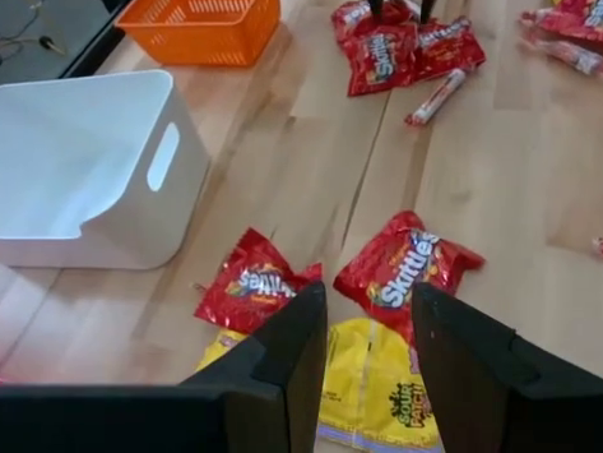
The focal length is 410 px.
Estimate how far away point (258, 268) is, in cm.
27.8
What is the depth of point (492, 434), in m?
0.06
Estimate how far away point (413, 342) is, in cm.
24.8
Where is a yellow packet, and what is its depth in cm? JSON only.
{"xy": [369, 389], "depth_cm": 23.1}
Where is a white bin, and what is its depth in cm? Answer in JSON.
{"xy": [49, 172], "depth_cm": 38.7}
